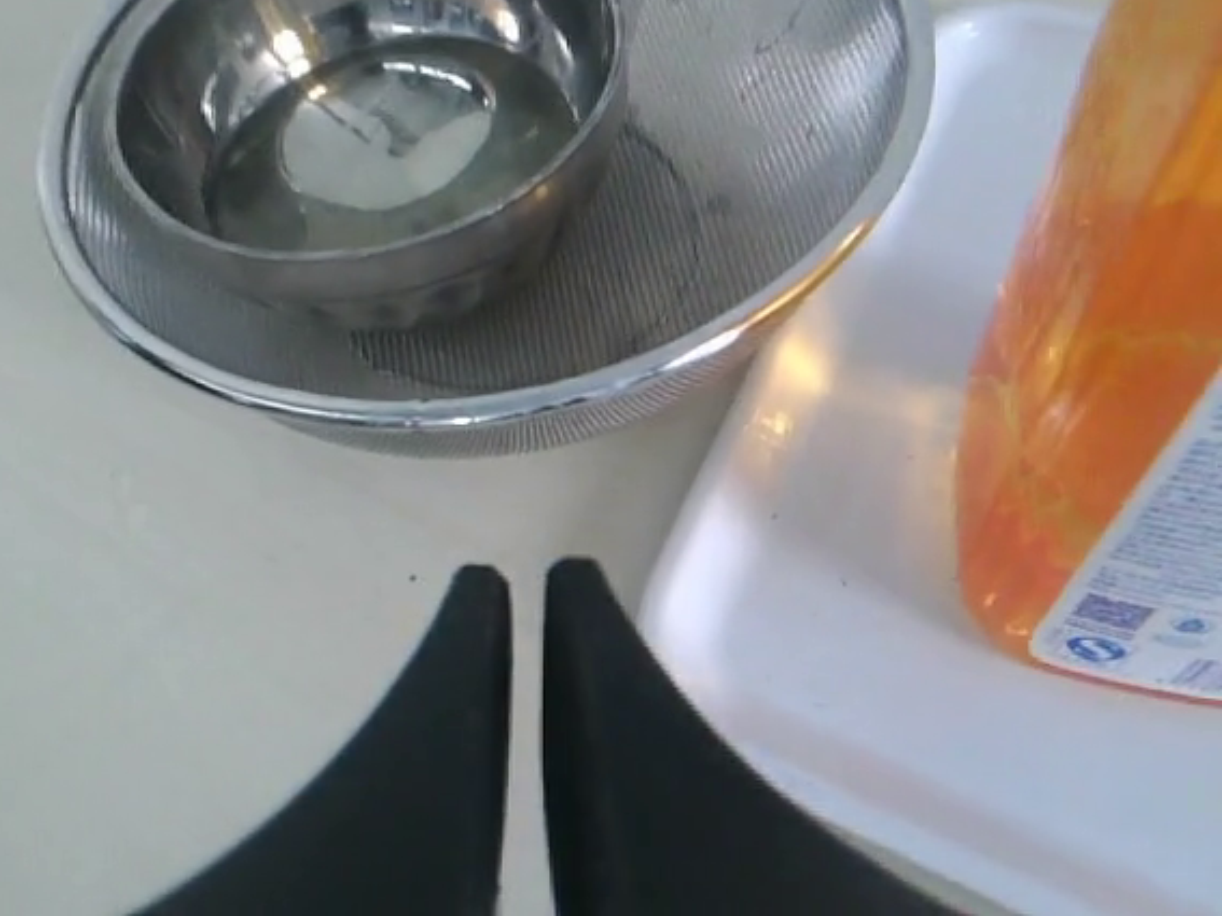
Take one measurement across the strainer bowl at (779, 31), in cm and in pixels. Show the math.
Actual span: about 20.1 cm
Edges: (39, 169), (906, 169)
Apparent span = 906 - 39 = 867 px
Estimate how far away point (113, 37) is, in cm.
29.4
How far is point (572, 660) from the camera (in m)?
0.093
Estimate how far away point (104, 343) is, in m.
0.328
